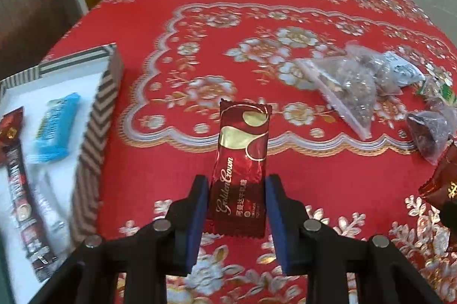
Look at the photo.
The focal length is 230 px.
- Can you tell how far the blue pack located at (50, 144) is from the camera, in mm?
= 158
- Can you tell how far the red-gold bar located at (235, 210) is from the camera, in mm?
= 113
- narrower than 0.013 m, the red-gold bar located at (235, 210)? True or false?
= false
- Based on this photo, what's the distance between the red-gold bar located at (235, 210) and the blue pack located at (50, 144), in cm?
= 17.5
